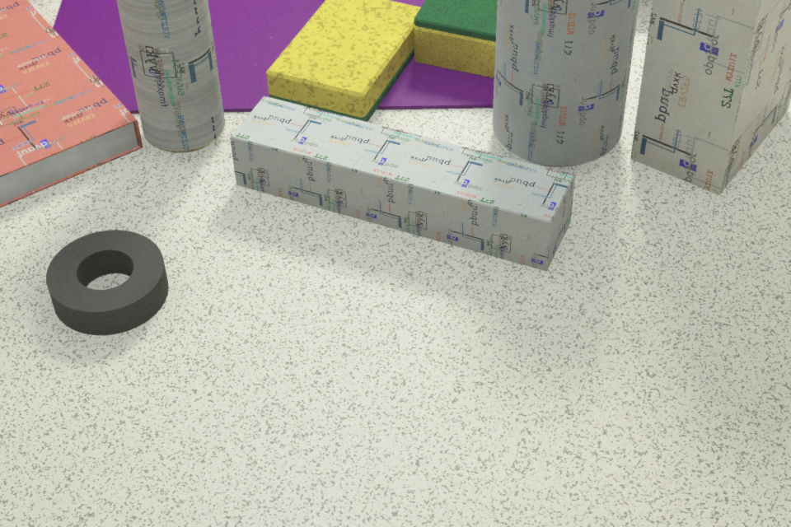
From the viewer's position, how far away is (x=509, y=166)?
2.456 ft

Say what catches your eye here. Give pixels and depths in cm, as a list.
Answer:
- sponge (346,57): 84.7 cm
- box (404,181): 74.1 cm

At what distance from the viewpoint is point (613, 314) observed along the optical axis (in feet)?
2.352

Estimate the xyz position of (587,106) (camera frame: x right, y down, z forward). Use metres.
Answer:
(0.114, -0.094, 0.765)

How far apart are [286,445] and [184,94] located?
24.6cm

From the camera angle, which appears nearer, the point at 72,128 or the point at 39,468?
the point at 39,468

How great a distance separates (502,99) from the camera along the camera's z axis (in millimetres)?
789

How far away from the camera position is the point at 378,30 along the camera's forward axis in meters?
0.868

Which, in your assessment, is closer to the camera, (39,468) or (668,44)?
(39,468)

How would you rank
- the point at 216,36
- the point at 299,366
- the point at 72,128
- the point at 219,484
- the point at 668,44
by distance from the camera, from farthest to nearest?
the point at 216,36 → the point at 72,128 → the point at 668,44 → the point at 299,366 → the point at 219,484

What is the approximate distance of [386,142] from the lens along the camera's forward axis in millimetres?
767

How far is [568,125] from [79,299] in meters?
0.304

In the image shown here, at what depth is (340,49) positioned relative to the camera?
0.853m

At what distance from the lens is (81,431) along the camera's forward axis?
0.665 m

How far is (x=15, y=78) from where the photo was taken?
84.8 cm

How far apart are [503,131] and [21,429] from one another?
0.340 m

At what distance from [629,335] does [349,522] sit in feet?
0.631

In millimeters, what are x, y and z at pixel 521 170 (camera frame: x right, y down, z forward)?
(73, -54, 746)
